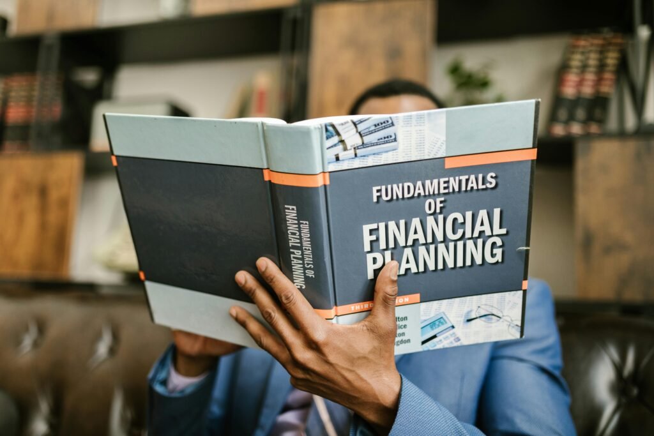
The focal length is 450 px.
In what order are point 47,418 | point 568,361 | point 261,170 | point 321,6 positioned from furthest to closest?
point 321,6
point 47,418
point 568,361
point 261,170

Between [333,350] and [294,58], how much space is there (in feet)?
3.87

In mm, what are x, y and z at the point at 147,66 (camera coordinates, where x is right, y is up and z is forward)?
(-787, 662, 1988)

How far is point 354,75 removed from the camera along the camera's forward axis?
1.37 m

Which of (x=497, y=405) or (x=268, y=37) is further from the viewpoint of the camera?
(x=268, y=37)

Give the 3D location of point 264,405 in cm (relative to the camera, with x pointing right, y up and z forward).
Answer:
(-12, -36, 87)

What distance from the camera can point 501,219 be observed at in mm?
560

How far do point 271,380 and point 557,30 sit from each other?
141 cm

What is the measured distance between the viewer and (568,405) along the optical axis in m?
0.78

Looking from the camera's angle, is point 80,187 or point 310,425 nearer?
point 310,425

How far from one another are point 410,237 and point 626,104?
1.20m

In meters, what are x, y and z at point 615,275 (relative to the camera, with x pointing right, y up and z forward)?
(0.71, -0.14, 1.12)

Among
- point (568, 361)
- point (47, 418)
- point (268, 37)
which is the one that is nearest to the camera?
point (568, 361)

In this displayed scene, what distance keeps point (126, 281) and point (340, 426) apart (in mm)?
1248

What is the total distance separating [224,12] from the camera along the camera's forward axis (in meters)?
1.55

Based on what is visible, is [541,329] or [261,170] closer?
[261,170]

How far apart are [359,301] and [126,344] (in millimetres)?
897

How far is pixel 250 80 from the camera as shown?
1818mm

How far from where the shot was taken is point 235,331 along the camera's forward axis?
0.65 metres

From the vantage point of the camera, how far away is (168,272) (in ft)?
2.19

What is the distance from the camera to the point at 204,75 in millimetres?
1900

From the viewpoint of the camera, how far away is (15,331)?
1280 mm

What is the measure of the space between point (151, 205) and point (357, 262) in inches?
12.1
